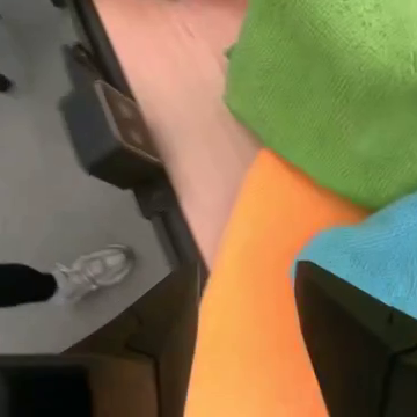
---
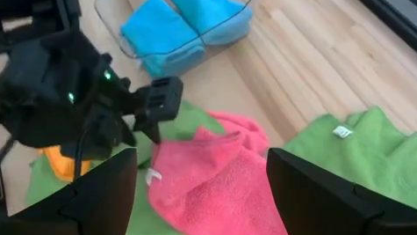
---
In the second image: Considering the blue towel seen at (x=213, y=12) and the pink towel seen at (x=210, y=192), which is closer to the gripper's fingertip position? the pink towel
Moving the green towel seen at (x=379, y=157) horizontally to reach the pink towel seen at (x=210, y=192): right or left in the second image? left
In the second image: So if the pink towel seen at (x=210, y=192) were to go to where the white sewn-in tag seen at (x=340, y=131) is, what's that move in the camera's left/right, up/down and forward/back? right: 19.6 centimetres; up: 8.2 centimetres; forward: 2.2 centimetres
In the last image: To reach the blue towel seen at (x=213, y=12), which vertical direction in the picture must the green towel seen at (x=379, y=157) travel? up
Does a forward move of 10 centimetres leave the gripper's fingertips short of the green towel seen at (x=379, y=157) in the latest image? yes
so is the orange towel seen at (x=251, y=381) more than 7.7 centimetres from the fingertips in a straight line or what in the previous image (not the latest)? yes
